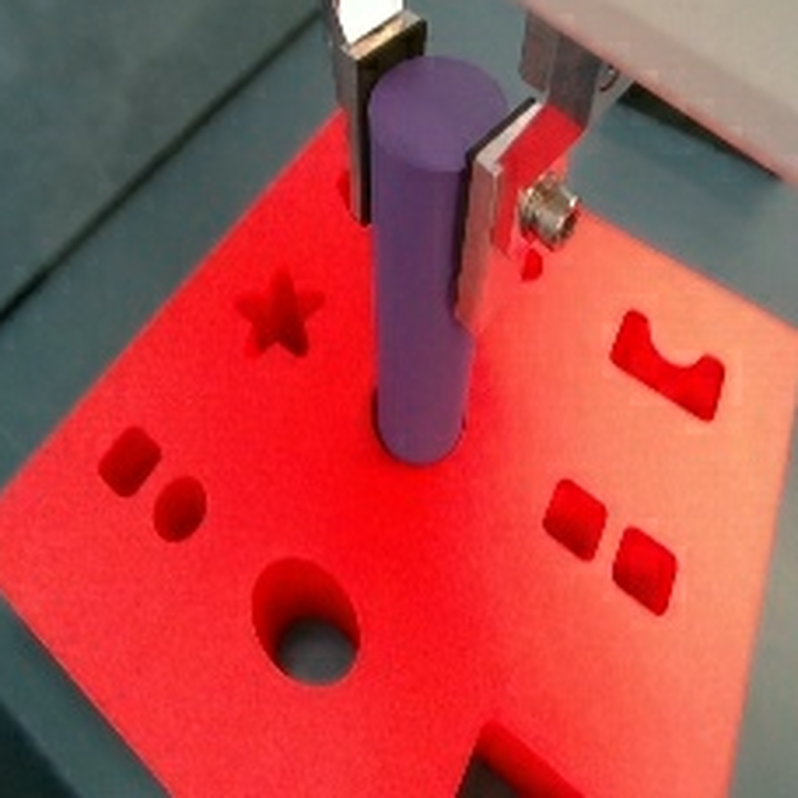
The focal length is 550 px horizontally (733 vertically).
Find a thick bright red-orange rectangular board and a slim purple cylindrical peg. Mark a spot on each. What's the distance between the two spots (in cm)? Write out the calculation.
Thick bright red-orange rectangular board: at (568, 600), depth ≈ 17.5 cm
Slim purple cylindrical peg: at (425, 117), depth ≈ 12.5 cm
Offset across the image ≈ 11.1 cm
Depth offset = 17.5 − 12.5 = 5.0 cm
Distance = √(offset across the image² + depth offset²) = √(11.1² + 5.0²) = 12.2 cm
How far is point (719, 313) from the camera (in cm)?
22.9
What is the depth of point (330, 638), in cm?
21.5
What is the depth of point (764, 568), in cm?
18.0
